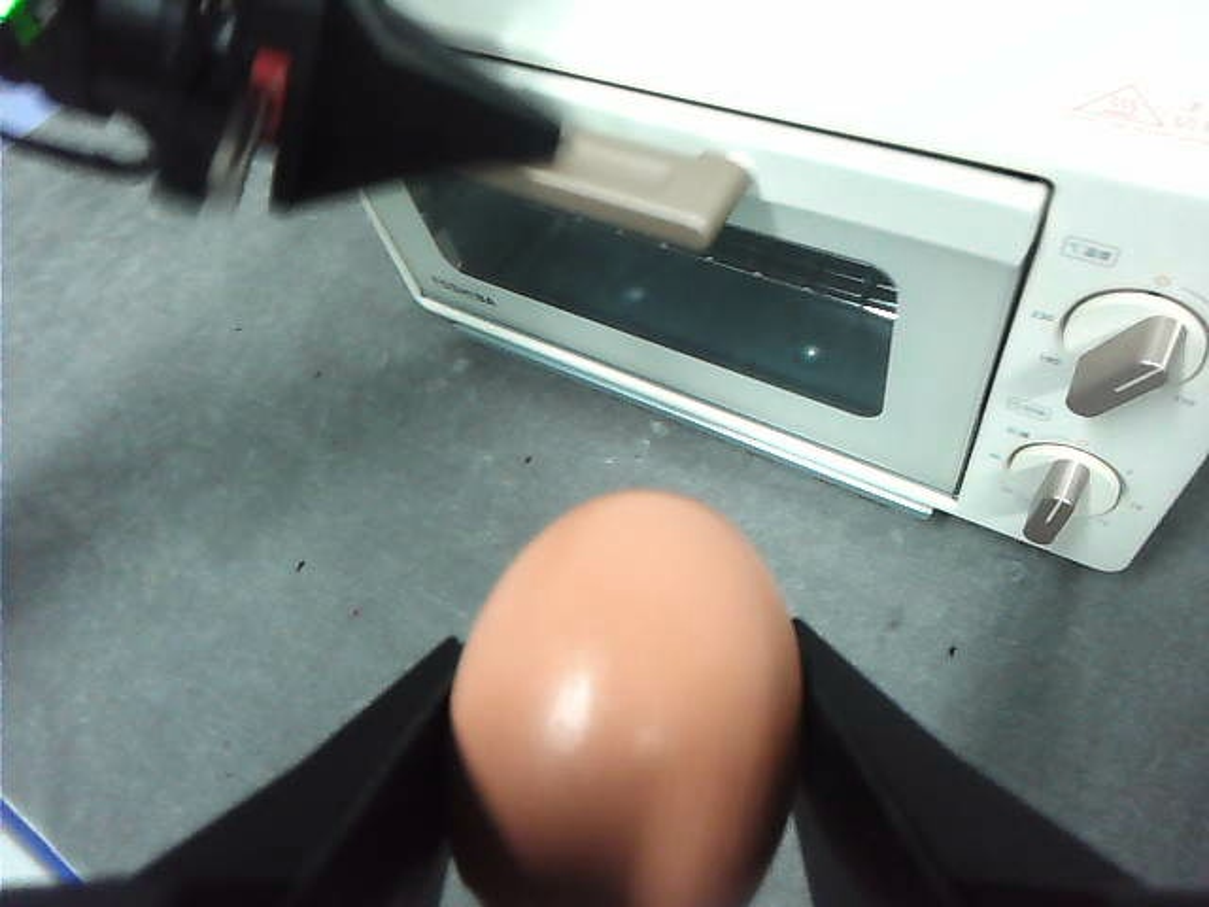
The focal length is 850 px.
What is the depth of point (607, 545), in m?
0.099
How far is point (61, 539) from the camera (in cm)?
45.3
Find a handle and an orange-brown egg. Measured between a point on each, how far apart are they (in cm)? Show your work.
Handle: pixel (645, 189), depth: about 24.9 cm
Orange-brown egg: pixel (624, 688), depth: about 8.5 cm
Gap in the image plane: about 10.1 cm
Depth gap = 24.9 - 8.5 = 16.4 cm
Total distance = sqrt(gap in the image plane^2 + depth gap^2) = sqrt(10.1^2 + 16.4^2) = 19.3 cm
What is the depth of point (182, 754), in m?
0.376
